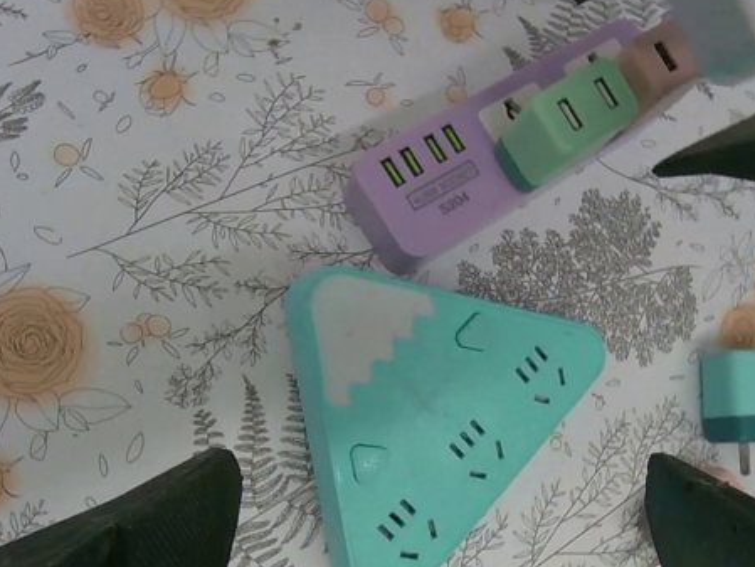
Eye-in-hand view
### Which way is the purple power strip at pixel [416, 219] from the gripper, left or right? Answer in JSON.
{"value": "left"}

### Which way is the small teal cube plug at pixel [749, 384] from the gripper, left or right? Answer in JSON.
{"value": "right"}

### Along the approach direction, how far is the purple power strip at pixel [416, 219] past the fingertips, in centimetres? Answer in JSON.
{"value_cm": 14}

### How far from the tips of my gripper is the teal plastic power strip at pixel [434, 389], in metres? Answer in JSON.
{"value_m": 0.11}

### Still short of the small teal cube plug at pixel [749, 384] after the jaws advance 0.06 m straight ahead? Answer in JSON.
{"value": true}

